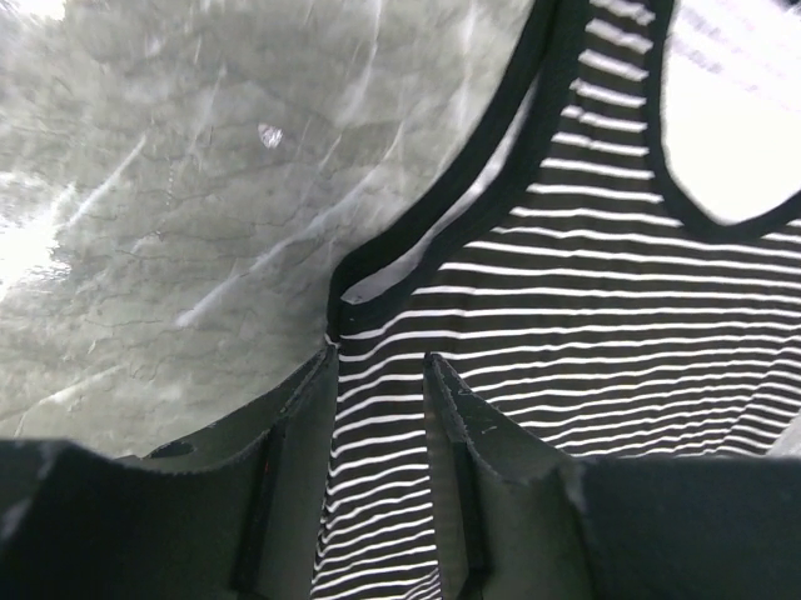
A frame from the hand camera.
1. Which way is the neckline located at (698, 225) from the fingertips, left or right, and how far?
The sideways correction needed to align the end effector with the neckline located at (698, 225) is 158 millimetres to the right.
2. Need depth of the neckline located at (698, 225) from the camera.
The distance between the lens and the neckline located at (698, 225) is 248 millimetres.
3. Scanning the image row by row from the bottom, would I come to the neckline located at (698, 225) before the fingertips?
No.
